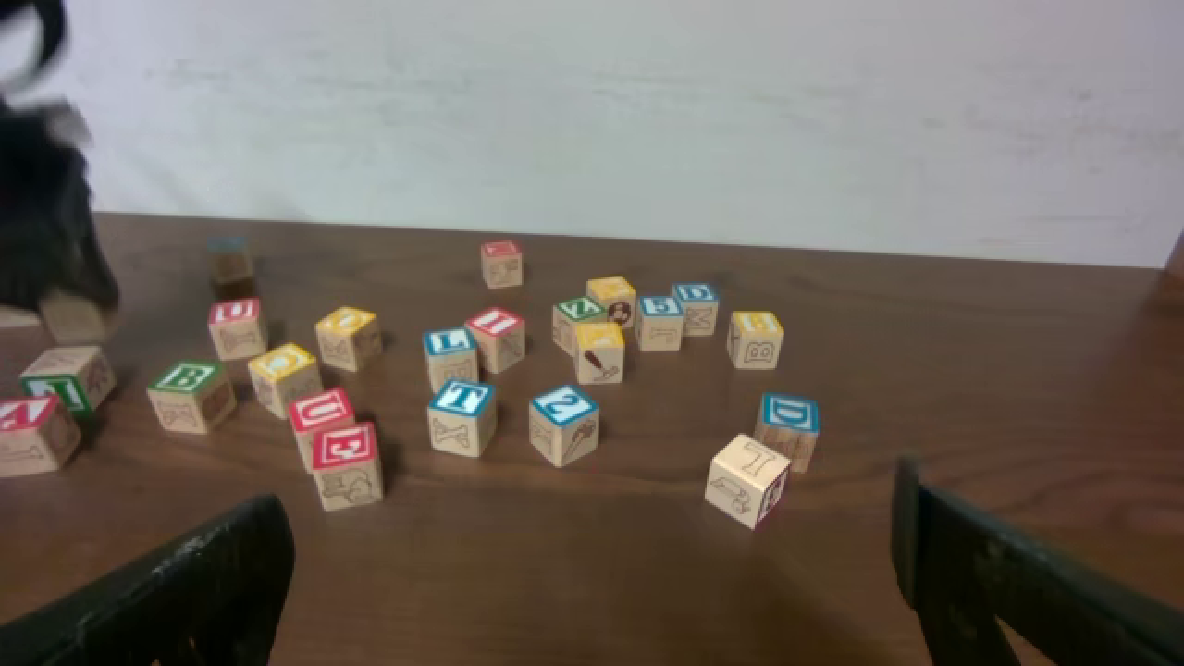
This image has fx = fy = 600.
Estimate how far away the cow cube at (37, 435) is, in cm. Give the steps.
Actual size ≈ 4.0 cm
Opposite edges: (31, 397), (43, 471)
Size in pixels = √((43 - 31)² + (471 - 397)²) = 75 px
Distance from the camera = focal length × actual size / size in pixels = 600 × 4.0 / 75 = 32.0 cm
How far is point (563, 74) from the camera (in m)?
0.541
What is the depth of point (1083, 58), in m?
0.511
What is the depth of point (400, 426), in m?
0.363
